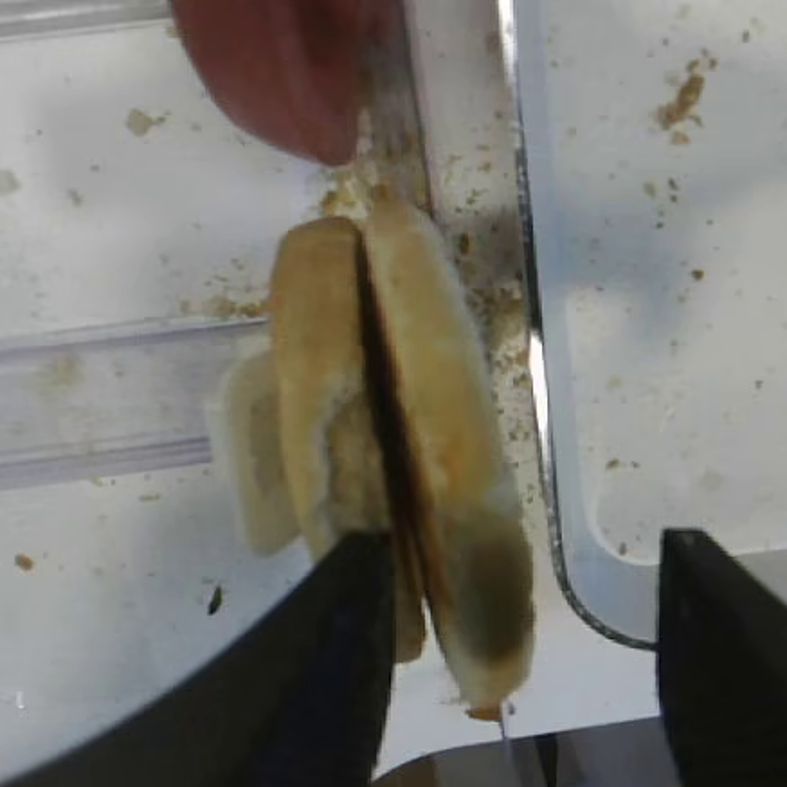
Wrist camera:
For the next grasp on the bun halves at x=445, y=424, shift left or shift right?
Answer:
left
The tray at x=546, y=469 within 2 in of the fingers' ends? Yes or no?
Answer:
no
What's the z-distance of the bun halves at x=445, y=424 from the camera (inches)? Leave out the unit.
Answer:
4.8
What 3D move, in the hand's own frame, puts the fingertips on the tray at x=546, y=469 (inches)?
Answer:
right by 0.2; down by 0.9; forward by 3.4
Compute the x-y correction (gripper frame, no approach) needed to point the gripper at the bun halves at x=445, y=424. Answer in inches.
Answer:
left by 0.4; up by 0.8
